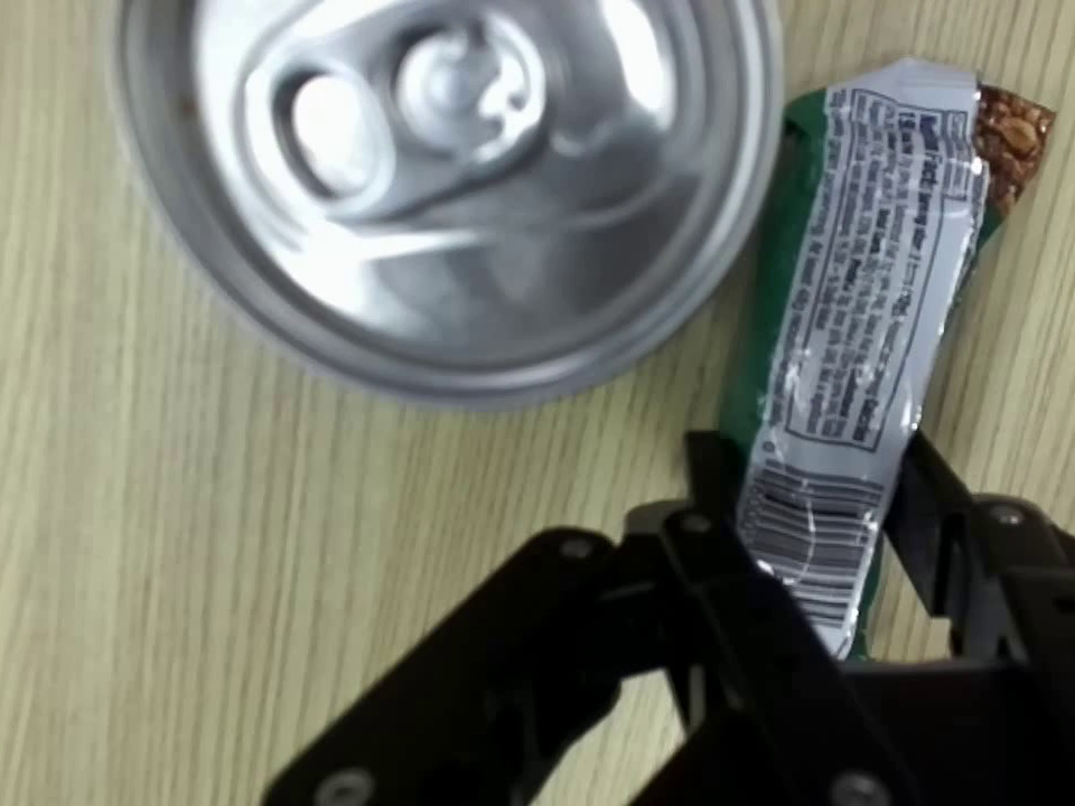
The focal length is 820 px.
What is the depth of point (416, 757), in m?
0.082
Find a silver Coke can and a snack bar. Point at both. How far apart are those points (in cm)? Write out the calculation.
Silver Coke can: at (435, 256), depth ≈ 7.1 cm
Snack bar: at (873, 268), depth ≈ 14.2 cm
Gap in the image plane ≈ 5.8 cm
Depth gap = 14.2 − 7.1 = 7.1 cm
Straight-line distance = √(gap in the image plane² + depth gap²) = √(5.8² + 7.1²) = 9.2 cm
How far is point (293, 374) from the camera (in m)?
0.176
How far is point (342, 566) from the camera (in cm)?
18.5
